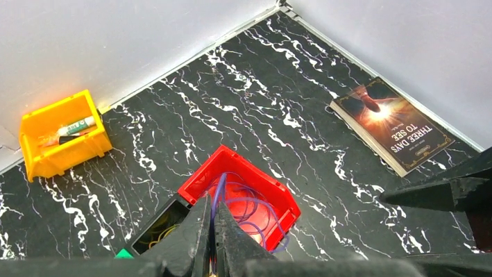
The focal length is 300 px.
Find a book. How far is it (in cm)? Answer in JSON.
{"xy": [392, 126], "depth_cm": 61.6}
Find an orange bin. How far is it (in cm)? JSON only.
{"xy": [64, 132], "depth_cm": 64.2}
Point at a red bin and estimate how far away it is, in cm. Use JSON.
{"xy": [289, 198], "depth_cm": 50.3}
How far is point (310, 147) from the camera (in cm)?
61.8
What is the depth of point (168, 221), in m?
0.528
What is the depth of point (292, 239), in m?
0.536
